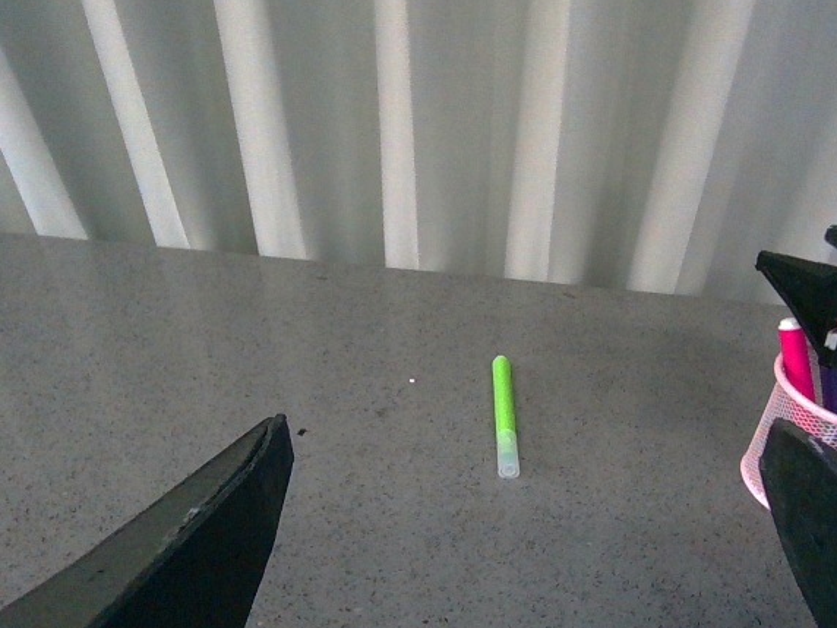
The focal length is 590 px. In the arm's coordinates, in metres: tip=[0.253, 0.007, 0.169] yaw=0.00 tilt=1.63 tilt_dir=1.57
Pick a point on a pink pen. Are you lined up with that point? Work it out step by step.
Pink pen: at (798, 356)
Going straight down, the gripper lands: below the picture
Offset right in the picture ≈ 0.206 m
Offset up in the picture ≈ 0.240 m
Picture right, in the arm's axes = (cos(yaw), sin(yaw)) = (cos(0.00), sin(0.00)) = (1.000, 0.000)
Picture up, in the arm's axes = (-sin(yaw), cos(yaw)) = (0.000, 1.000)
Move = offset right * picture right + offset up * picture up = 0.206 * (1.000, 0.000) + 0.240 * (0.000, 1.000) = (0.206, 0.240) m
New position = tip + move = (0.253, 0.007) + (0.206, 0.240) = (0.459, 0.247) m
Distance to move = sqrt(0.206^2 + 0.240^2) = 0.316 m
Lined up (within 0.02 m)? 0.316 >= 0.02, so no
